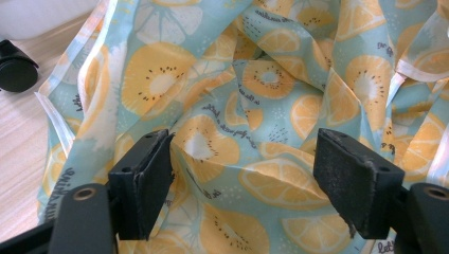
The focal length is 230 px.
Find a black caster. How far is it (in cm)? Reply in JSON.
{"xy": [17, 66], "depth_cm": 18.2}
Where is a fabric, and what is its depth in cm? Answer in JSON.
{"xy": [240, 73], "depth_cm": 18.6}
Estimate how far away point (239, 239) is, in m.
0.118
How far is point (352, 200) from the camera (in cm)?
7.5
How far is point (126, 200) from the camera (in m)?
0.066
